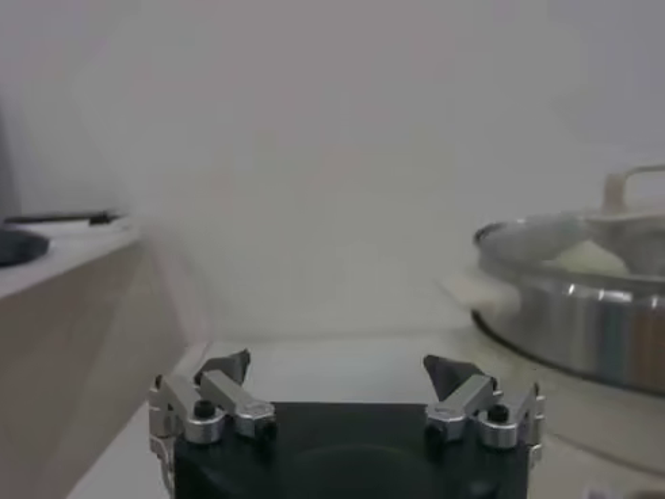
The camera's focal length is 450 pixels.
need distance pixel (440, 50) to the pot at (625, 326)
(Unit: m)
0.528 m

What's the camera depth reading for pixel (53, 393)? (Unit: m)
0.811 m

distance from camera to the pot at (625, 326)? (Unit: m)
0.281 m

Give me the range from the camera to pixel (186, 349). (Unit: m)
0.775 m

Tell me the distance from the viewpoint to pixel (355, 208). (Unit: m)
0.727 m

Would pixel (440, 50) be farther from the viewpoint than pixel (662, 364)?
Yes

Depth reading at pixel (660, 343)? (Unit: m)
0.272 m

